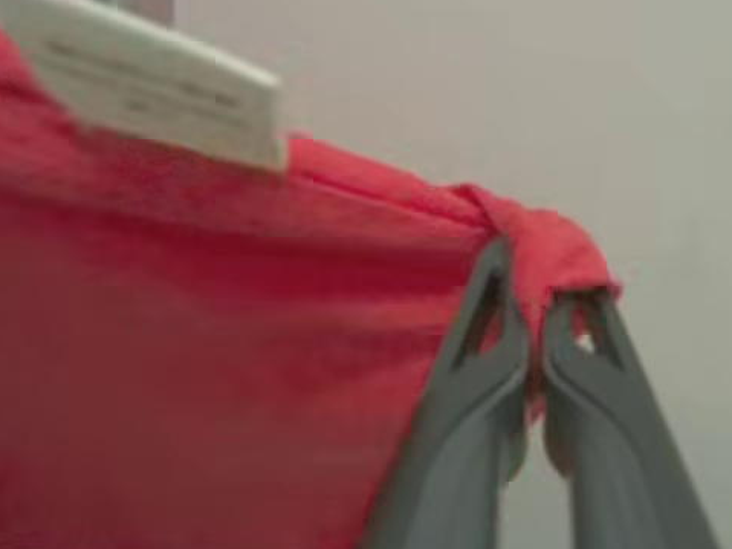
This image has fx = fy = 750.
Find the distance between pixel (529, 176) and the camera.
About 0.375 m.

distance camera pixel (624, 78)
About 0.343 m.

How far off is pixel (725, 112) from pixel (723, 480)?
About 0.218 m.

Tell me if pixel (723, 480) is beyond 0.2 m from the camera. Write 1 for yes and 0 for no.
1

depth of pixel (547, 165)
About 0.370 m.

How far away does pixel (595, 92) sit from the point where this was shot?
About 0.349 m.

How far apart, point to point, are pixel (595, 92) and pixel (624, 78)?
About 0.015 m.

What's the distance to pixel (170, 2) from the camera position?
About 0.386 m.

